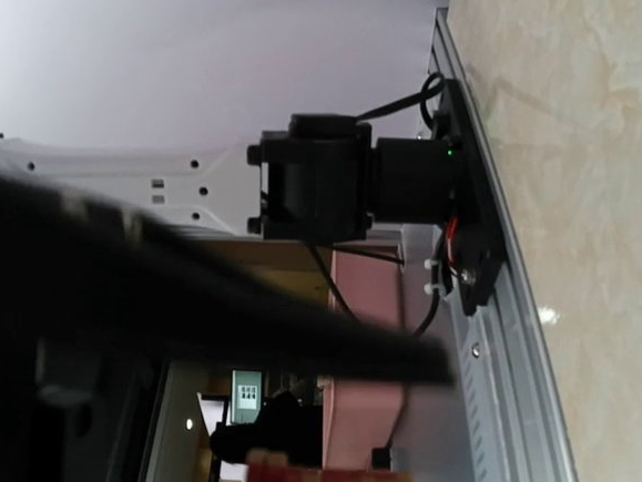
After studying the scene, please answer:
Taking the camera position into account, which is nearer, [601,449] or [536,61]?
[601,449]

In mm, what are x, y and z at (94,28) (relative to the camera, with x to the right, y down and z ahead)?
(-242, -228, 560)

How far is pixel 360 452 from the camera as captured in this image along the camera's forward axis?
2.436 feet

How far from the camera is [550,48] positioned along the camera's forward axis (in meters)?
0.253

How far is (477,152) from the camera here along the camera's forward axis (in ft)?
1.228

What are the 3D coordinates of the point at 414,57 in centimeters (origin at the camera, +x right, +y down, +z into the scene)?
(9.9, -19.6, 58.4)

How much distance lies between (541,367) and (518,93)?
14.9 centimetres

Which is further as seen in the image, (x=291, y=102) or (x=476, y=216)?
(x=291, y=102)

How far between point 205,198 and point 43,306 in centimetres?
30.1

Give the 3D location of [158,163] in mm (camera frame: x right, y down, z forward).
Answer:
(-106, -50, 357)

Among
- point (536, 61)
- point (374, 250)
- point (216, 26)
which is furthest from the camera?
point (374, 250)

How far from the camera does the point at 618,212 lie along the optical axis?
0.622 ft

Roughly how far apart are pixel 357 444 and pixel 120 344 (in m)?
0.698

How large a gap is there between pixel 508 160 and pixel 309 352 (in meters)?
0.274

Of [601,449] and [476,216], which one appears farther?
[476,216]

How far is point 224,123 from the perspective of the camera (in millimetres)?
666

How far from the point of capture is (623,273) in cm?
18.4

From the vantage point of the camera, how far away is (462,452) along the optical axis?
0.377 m

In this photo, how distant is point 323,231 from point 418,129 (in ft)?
1.033

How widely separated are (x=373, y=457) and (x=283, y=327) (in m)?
0.723

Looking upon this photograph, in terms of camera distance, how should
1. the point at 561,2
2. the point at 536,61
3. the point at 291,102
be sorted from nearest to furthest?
1. the point at 561,2
2. the point at 536,61
3. the point at 291,102

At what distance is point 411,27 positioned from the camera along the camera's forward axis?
553mm

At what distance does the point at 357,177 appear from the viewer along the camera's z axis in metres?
0.374
